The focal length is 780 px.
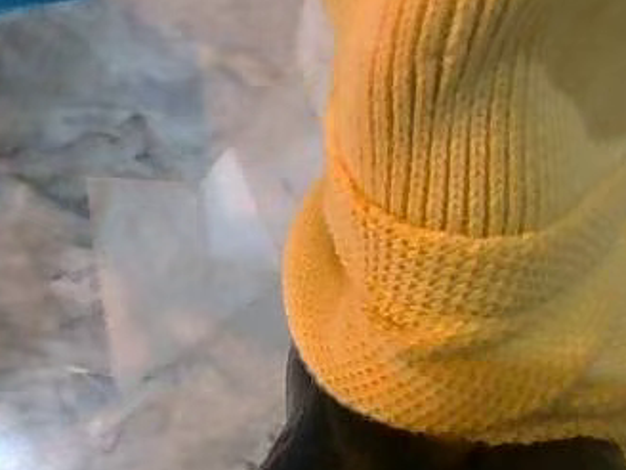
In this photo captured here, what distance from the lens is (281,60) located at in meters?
0.900

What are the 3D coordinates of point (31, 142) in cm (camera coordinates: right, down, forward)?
(-39.4, -12.7, 112.5)

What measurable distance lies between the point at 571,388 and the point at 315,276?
2.4 cm

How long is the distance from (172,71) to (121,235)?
0.244 m

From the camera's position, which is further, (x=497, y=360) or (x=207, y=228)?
(x=207, y=228)

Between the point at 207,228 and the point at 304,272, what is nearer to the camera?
the point at 304,272

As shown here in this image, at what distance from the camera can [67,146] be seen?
109.2 centimetres

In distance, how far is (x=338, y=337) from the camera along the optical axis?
6.3 centimetres

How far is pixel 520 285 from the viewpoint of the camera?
0.186 feet

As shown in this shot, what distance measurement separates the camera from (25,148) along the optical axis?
1.135 metres

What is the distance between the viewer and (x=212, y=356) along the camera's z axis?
3.427 ft

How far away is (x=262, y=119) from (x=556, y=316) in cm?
88.4

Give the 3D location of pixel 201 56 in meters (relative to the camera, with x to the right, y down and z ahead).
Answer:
(-0.132, -0.211, 0.952)

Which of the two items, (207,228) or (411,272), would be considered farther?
(207,228)

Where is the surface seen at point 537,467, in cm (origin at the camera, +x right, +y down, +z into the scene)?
(1.8, 1.8, 5.8)

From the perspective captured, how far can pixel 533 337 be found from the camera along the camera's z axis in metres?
0.059

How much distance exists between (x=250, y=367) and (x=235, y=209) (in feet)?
0.693

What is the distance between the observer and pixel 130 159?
3.415 ft

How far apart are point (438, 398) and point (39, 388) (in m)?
1.288

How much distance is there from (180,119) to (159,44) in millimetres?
92

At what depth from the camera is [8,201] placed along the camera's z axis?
1177mm
